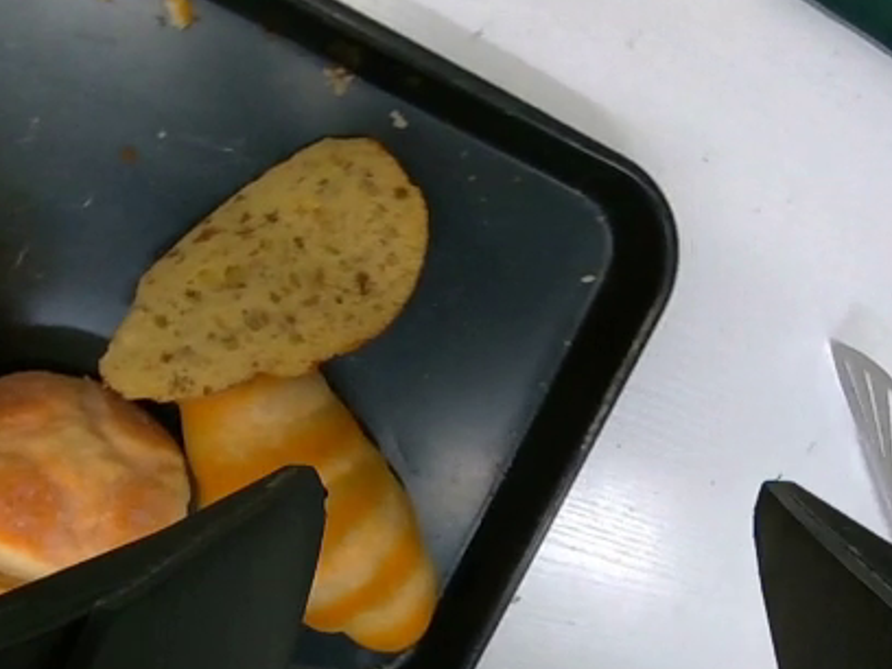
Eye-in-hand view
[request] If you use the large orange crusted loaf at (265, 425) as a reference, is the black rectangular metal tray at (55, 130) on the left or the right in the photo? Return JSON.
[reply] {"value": "left"}
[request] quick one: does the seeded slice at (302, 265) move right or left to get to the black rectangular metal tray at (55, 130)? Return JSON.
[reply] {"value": "left"}
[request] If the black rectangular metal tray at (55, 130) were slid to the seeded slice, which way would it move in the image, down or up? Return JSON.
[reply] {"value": "down"}
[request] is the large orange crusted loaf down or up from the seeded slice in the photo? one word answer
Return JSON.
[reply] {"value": "down"}
